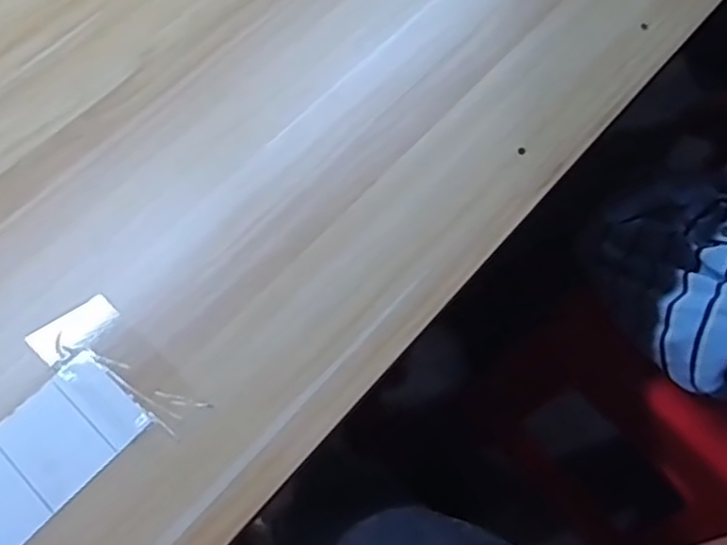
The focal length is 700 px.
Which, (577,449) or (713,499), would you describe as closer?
(713,499)

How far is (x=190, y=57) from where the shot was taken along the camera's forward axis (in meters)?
0.63

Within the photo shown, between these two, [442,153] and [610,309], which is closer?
[442,153]

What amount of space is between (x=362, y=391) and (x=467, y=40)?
0.32 meters

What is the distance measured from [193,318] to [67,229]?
0.12 meters

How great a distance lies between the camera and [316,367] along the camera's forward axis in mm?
505

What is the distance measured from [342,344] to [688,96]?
0.91 metres

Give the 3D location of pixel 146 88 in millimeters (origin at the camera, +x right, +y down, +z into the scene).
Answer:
(-185, -157, 606)

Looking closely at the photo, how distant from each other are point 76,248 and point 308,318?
17.7 centimetres

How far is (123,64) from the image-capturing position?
610mm

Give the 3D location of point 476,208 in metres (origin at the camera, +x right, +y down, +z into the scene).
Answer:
(0.089, -0.050, 0.542)

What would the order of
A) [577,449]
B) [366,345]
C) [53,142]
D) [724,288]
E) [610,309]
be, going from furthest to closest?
[577,449], [610,309], [724,288], [53,142], [366,345]

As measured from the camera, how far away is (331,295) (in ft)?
1.73

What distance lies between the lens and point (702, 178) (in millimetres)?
785

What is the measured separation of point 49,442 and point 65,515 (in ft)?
0.17

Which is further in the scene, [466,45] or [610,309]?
[610,309]

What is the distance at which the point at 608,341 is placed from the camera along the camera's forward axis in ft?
2.38

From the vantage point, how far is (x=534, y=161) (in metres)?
0.56

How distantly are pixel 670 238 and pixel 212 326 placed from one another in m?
0.48

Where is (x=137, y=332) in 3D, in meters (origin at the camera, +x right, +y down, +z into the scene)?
(-0.161, 0.043, 0.513)

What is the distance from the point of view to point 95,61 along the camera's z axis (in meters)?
0.60

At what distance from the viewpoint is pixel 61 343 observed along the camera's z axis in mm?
510

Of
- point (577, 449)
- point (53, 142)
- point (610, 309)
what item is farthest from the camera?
point (577, 449)
